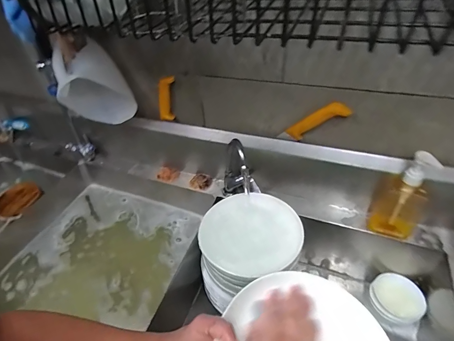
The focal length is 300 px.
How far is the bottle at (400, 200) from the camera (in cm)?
64.7
